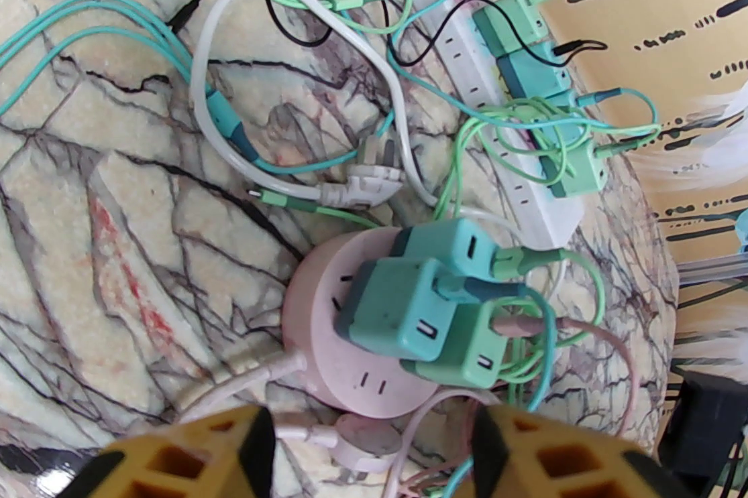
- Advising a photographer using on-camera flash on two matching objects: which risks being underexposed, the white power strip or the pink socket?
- the white power strip
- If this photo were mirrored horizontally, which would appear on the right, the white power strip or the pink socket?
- the pink socket
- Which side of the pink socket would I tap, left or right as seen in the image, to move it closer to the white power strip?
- left
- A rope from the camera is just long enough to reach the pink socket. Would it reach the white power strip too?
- no
